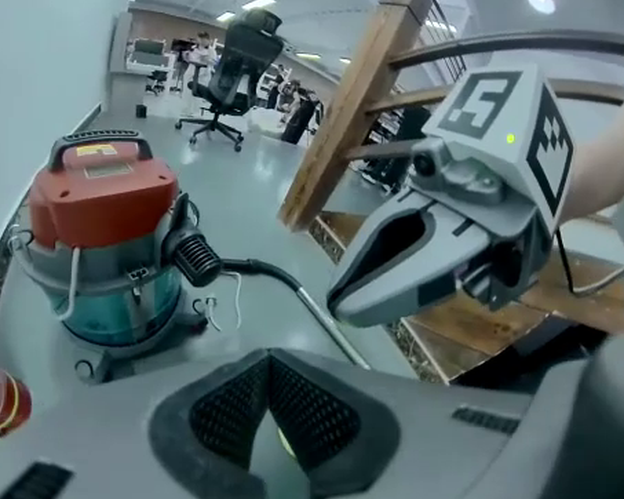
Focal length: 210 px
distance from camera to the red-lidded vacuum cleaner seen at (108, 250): 0.17 metres.
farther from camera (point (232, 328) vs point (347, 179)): Point (347, 179).
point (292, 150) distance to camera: 2.60 metres.
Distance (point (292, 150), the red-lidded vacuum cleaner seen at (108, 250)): 2.76 metres.
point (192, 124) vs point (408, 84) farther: Point (408, 84).
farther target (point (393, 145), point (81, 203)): Point (393, 145).
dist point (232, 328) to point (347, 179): 2.83 metres.
